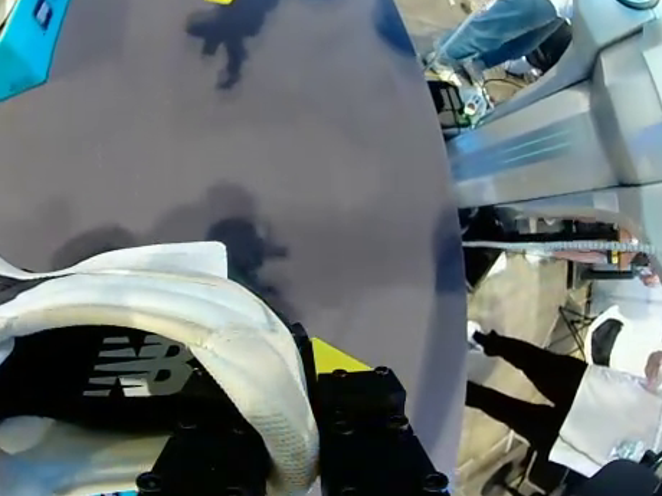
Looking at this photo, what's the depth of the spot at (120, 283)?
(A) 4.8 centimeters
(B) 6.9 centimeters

(B) 6.9 centimeters

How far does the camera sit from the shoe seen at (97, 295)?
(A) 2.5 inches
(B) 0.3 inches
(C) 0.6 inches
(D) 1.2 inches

(A) 2.5 inches

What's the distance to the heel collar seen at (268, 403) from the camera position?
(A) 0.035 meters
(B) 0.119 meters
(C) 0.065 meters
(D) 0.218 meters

(C) 0.065 meters

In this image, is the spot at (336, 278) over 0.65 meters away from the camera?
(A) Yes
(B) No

(B) No

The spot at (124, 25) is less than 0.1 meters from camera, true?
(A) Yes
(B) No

(B) No

